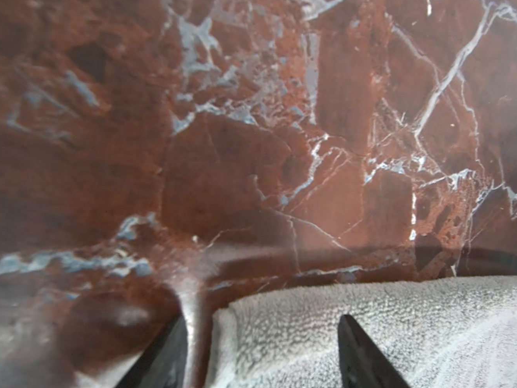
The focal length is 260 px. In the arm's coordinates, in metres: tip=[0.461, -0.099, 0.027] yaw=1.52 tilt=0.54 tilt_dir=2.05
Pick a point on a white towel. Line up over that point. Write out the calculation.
White towel: pixel (455, 332)
Spot straight below the gripper: (251, 319)
Error right in the image ≈ 0.137 m
Error up in the image ≈ -0.051 m
Image right, in the arm's axes = (cos(yaw), sin(yaw)) = (cos(1.52), sin(1.52)) = (0.051, 0.999)
Image up, in the arm's axes = (-sin(yaw), cos(yaw)) = (-0.999, 0.051)
Move = error right · image right + error up · image up = 0.137 · (0.051, 0.999) + (-0.051) · (-0.999, 0.051) = (0.058, 0.134) m
New position = tip + move = (0.461, -0.099) + (0.058, 0.134) = (0.519, 0.035) m
Distance to move = √(0.058² + 0.134²) = 0.146 m
Lined up before the move (within 0.02 m)? 0.146 ≥ 0.02, so no
